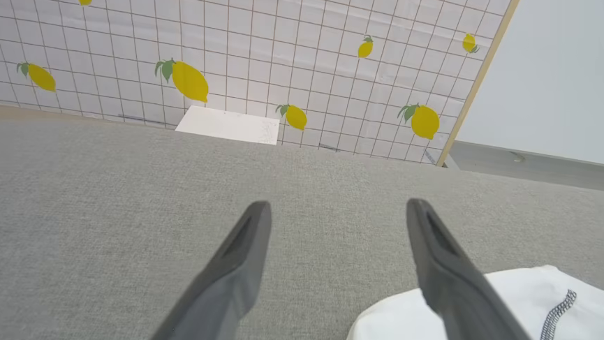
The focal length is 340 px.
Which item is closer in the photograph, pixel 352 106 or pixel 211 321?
pixel 211 321

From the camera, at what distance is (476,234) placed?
281mm

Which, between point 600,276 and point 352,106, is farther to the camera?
point 352,106

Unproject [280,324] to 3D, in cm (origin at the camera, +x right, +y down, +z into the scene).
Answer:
(-1.2, 8.7, 18.8)

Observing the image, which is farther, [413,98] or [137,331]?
[413,98]

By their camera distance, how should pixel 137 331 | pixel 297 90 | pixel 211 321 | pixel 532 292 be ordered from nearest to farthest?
pixel 211 321 < pixel 137 331 < pixel 532 292 < pixel 297 90

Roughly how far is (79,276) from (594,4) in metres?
1.241

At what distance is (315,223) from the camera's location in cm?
26.1

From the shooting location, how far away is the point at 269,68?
0.794 metres

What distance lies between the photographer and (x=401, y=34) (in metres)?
0.746

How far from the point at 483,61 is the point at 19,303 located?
89.0 centimetres

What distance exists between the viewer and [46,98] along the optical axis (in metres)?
0.842

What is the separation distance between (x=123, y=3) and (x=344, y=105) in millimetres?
516

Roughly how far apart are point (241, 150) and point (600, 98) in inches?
48.55

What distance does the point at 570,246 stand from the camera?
0.288m

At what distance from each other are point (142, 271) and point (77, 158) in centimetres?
14.9

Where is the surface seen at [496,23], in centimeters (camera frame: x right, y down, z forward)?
(43.0, -32.6, 72.8)

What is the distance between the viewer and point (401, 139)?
2.946ft

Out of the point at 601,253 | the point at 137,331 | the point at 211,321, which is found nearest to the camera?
the point at 211,321

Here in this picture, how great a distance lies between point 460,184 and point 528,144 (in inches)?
38.65

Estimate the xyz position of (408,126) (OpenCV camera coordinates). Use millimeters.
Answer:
(277, -116, 873)

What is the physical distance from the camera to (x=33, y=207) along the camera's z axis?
0.792 feet

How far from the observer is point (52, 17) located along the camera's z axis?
0.735 meters
